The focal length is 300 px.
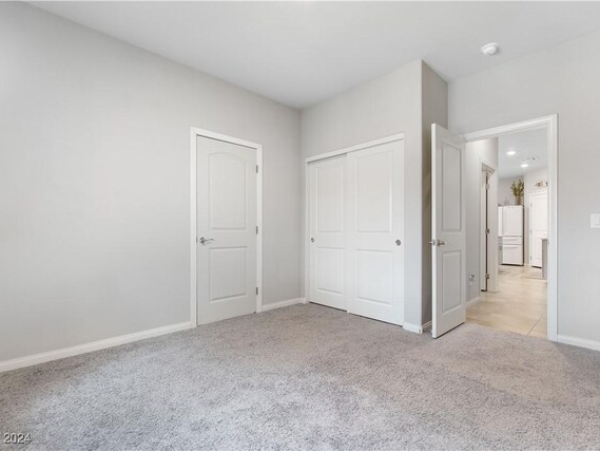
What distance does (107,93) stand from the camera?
2726 mm

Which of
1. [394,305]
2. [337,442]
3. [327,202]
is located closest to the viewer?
[337,442]

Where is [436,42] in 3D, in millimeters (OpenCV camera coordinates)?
(1251, -1675, 2760)

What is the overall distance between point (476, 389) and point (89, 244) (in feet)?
10.2

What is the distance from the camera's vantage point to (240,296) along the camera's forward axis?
3.67 meters

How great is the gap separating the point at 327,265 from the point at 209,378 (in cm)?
222

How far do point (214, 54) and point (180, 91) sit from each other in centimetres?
52

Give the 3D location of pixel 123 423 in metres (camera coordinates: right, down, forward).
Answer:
(-0.93, 1.04, 1.64)

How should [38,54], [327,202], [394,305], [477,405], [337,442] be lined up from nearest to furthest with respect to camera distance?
1. [337,442]
2. [477,405]
3. [38,54]
4. [394,305]
5. [327,202]

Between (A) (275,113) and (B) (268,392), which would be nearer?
(B) (268,392)

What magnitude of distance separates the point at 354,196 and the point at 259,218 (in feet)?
3.99

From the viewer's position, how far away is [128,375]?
2.17m

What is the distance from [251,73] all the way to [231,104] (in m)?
0.44

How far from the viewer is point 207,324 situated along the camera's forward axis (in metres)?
3.32

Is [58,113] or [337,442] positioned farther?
[58,113]

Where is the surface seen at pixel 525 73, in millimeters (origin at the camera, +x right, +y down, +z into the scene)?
(2205, -1482, 2907)

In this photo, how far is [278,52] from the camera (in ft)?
9.76

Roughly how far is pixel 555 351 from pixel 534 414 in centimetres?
121

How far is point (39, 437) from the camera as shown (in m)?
1.54

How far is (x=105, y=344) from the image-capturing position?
8.79 ft

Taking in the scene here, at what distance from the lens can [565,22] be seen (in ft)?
8.04

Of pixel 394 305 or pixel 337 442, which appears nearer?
pixel 337 442

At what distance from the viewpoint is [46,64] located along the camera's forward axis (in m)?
2.45
